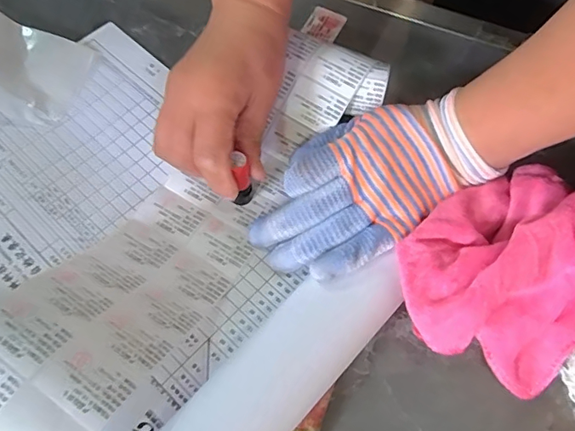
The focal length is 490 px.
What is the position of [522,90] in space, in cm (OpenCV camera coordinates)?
(12.6, -6.7, 26.5)

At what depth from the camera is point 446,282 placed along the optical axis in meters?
0.288

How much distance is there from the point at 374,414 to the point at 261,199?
0.158 m

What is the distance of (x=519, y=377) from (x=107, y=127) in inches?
13.02

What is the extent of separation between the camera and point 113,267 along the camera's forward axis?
29.9cm

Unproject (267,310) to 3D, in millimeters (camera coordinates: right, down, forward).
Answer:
(-13, 61, 313)

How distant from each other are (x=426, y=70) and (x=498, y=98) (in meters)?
0.147

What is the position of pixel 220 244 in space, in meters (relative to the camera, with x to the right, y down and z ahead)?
(-0.045, 0.019, 0.332)

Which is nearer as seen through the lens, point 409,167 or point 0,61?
point 409,167

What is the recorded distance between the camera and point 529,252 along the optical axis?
0.281 meters

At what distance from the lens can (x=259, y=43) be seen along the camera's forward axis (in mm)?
303

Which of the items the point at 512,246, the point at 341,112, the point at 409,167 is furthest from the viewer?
the point at 341,112

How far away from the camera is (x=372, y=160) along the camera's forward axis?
31.4 centimetres

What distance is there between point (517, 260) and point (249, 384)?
165 millimetres

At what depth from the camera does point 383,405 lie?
0.302 m

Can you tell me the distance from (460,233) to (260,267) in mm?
129

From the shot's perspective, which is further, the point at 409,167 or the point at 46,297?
the point at 409,167

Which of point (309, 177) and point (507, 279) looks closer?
point (507, 279)

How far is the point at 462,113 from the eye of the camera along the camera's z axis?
0.305 meters

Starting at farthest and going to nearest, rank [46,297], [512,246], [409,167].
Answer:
1. [409,167]
2. [512,246]
3. [46,297]

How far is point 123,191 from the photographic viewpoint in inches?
13.57

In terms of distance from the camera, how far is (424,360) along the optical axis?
313mm

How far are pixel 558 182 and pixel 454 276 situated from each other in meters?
0.106
